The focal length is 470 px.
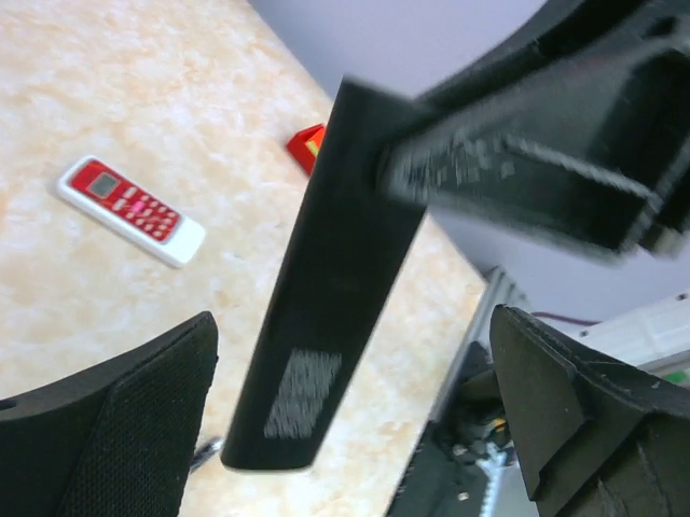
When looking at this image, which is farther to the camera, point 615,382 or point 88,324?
point 88,324

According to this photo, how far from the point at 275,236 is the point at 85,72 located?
0.888 feet

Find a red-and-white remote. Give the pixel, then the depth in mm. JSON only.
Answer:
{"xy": [130, 210], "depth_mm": 447}

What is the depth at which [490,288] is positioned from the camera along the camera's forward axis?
813 millimetres

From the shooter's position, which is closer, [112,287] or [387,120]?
[387,120]

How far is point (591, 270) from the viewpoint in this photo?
31.03 inches

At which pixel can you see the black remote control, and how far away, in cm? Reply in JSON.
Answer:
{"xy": [328, 301], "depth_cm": 15.2}

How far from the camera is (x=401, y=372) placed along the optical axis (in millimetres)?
588

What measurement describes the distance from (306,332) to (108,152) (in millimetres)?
418

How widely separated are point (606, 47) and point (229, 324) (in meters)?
0.416

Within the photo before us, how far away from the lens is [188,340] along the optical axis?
0.123 meters

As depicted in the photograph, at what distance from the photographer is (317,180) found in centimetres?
13.1

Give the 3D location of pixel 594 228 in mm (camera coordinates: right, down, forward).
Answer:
(78, -9, 142)

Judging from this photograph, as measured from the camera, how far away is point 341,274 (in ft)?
0.482

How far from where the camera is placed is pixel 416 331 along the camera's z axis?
0.643m

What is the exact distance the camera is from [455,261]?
79.1 cm

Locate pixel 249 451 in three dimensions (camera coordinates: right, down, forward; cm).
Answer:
(-3.5, 7.2, 17.4)

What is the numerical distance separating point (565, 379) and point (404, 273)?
59.8cm

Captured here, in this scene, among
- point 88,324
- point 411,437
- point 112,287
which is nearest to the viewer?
point 88,324
